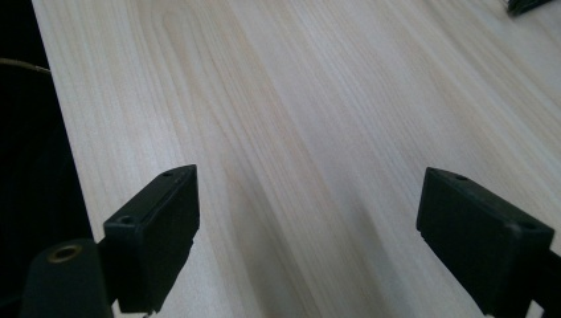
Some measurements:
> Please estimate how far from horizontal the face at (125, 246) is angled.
About 28°.
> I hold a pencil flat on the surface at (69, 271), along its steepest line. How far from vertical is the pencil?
About 37°.
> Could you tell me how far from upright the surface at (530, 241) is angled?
About 59°.
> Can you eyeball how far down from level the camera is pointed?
About 74°.
